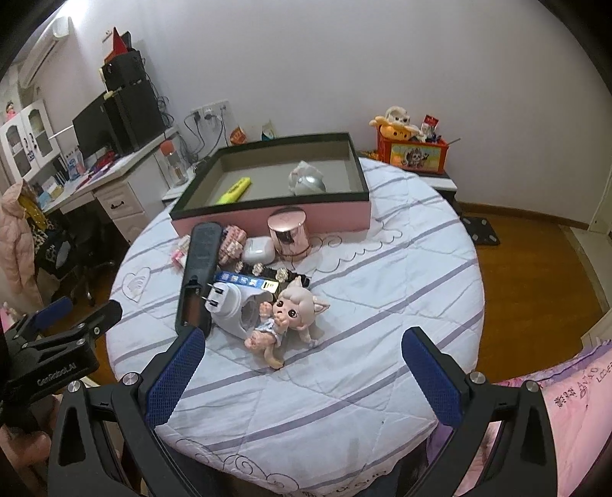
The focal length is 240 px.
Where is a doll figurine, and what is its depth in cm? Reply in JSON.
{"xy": [296, 307], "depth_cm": 20.3}
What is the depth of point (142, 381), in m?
0.062
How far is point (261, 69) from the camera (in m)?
0.876
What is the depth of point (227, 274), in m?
0.264
